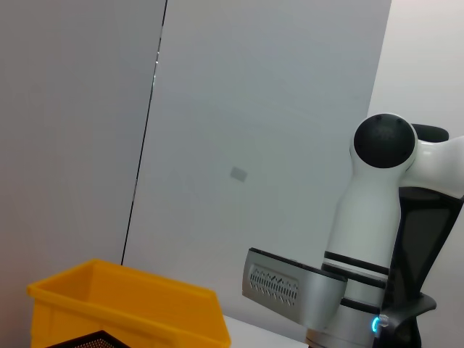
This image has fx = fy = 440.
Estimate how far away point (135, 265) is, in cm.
87.7
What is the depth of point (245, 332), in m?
0.763
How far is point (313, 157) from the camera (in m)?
0.795
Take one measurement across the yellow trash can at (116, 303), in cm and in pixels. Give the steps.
Real size: about 22.0 cm
Edge pixels: (34, 303), (218, 303)
Size in the image = 218 - 34 = 184 px
